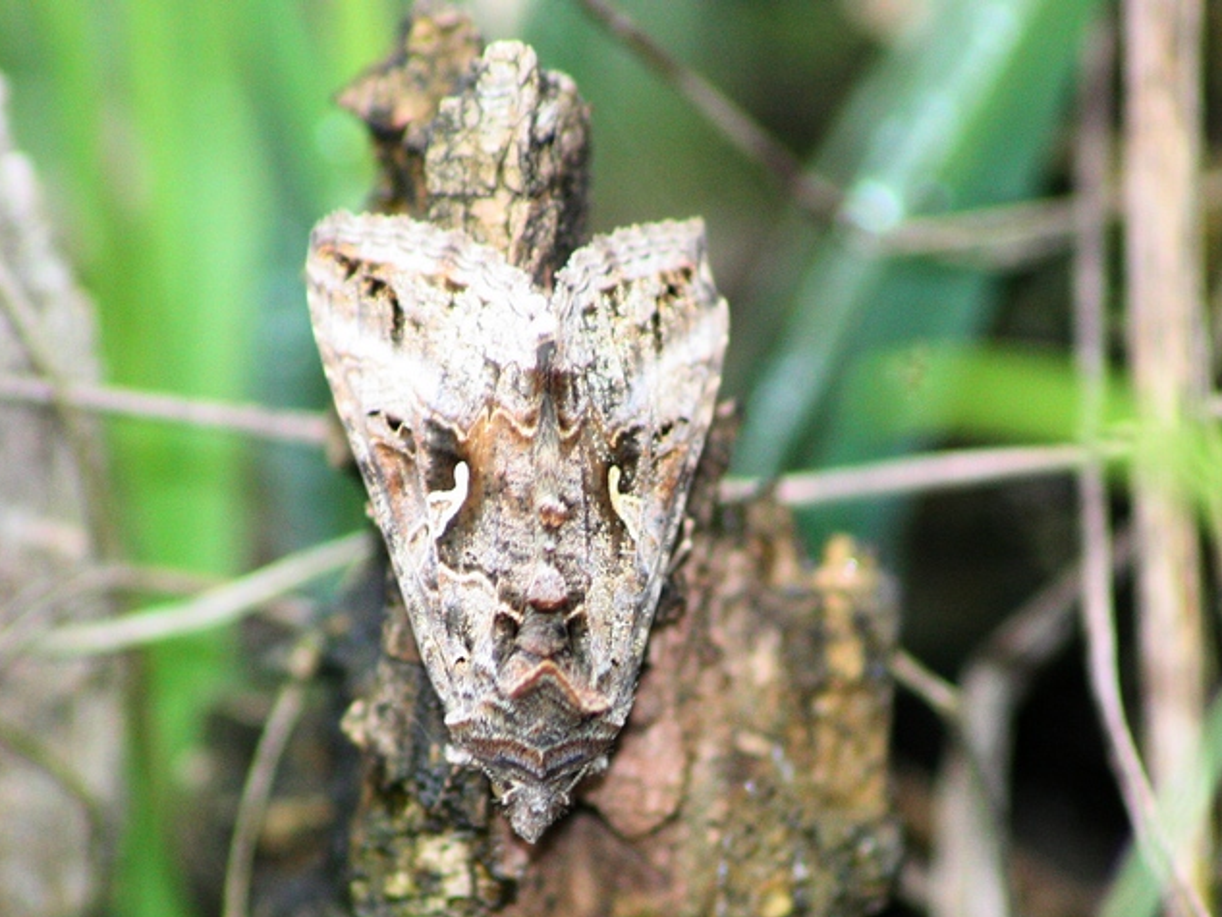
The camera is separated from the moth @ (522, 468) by 6.6 cm.
